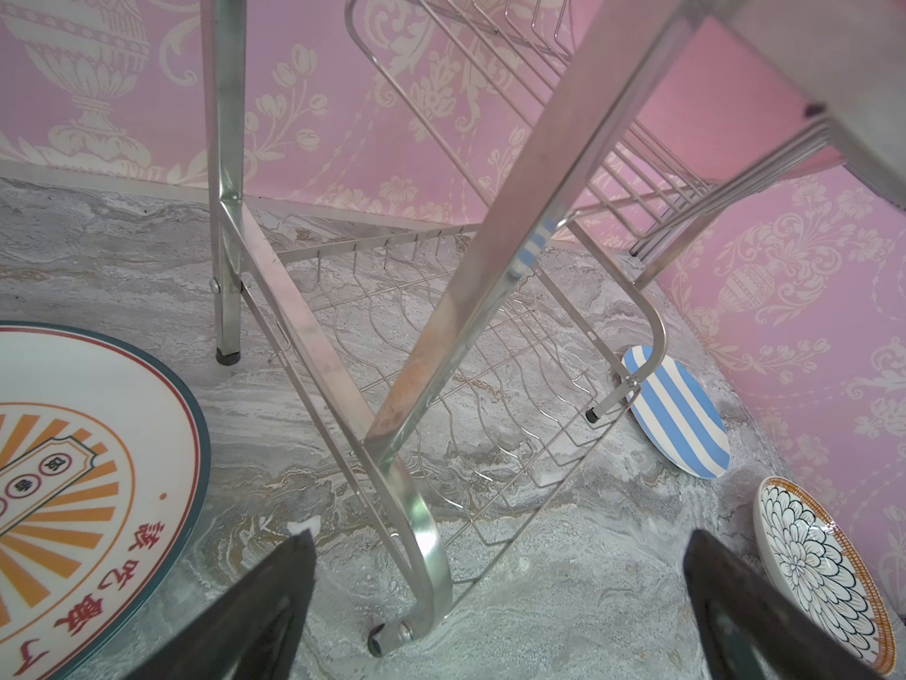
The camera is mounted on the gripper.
<question>how far do I still have to push forward to be even with the cream plate at pixel x=82, y=426
Use centimetres. No need to be exact.</question>
<answer>12 cm</answer>
<question>how far do I still have to push forward to be even with the dish rack at pixel x=468, y=386
Use centimetres. No need to be exact.</question>
<answer>28 cm</answer>
<question>Find the left/right offset of the dish rack at pixel x=468, y=386 relative to the tips of the gripper. Use centimetres. No need to be exact.</question>
<answer>left: 3 cm</answer>
<question>Looking at the image, how far left or right of the fingertips is the cream plate at pixel x=82, y=426 (centimetres)? No need to be exact.</question>
<answer>left: 26 cm</answer>
